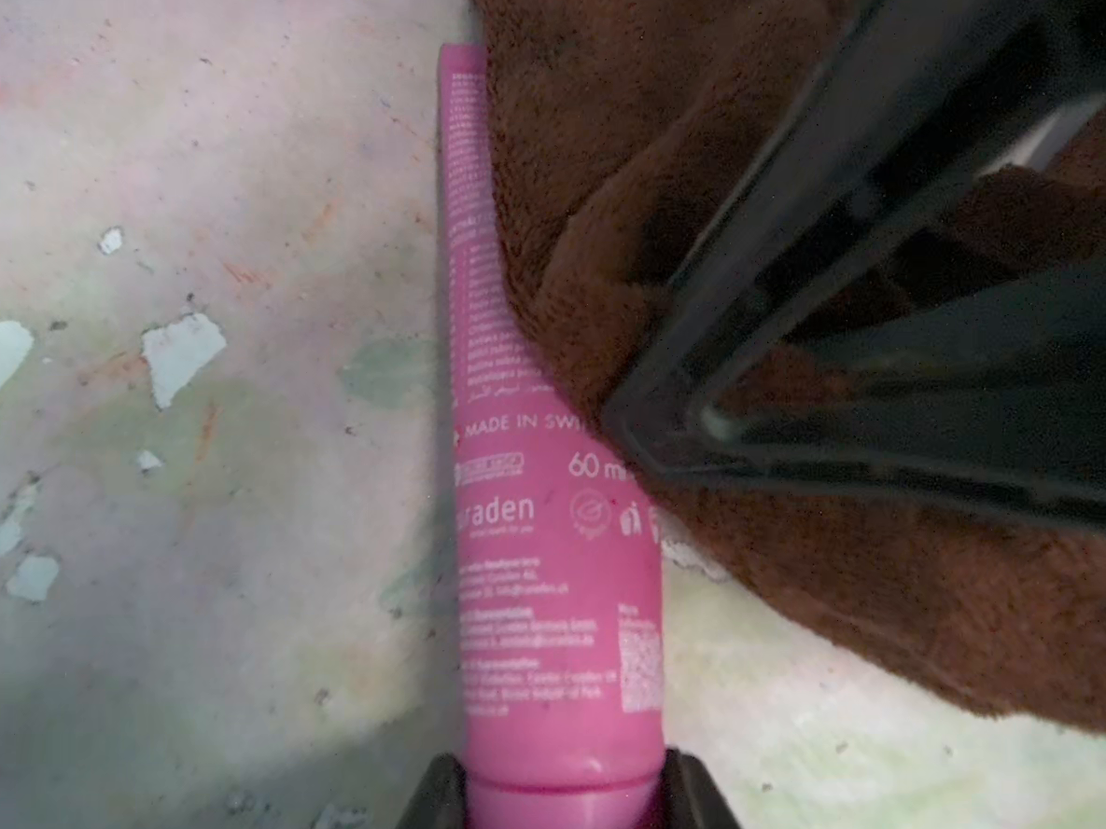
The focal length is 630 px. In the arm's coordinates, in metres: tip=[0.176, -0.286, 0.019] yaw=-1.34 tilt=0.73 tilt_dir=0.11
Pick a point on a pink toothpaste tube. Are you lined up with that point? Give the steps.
Pink toothpaste tube: pixel (549, 545)
Spot straight below the gripper: (565, 760)
Gap right in the image ≈ -0.003 m
Gap up in the image ≈ 0.030 m
Image right, in the arm's axes = (cos(yaw), sin(yaw)) = (cos(-1.34), sin(-1.34)) = (0.229, -0.973)
Image up, in the arm's axes = (-sin(yaw), cos(yaw)) = (0.973, 0.229)
Move = gap right × image right + gap up × image up = -0.003 × (0.229, -0.973) + 0.030 × (0.973, 0.229) = (0.029, 0.010) m
New position = tip + move = (0.176, -0.286) + (0.029, 0.010) = (0.205, -0.276) m
Distance to move = √(0.029² + 0.010²) = 0.031 m
Lined up (within 0.02 m)? 0.031 ≥ 0.02, so no
